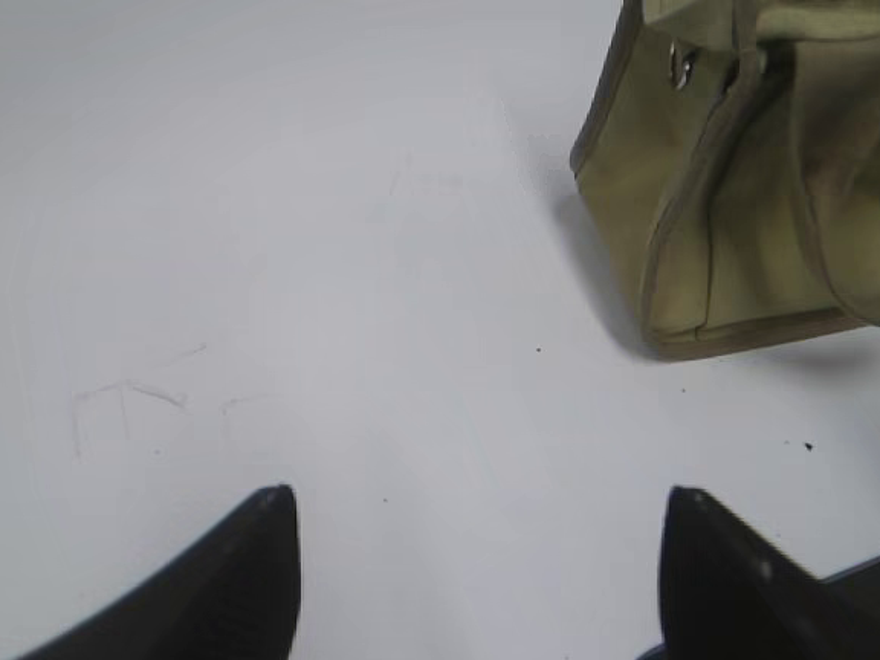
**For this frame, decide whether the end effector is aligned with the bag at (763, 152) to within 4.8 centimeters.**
no

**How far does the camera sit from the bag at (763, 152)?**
~27.1 centimeters

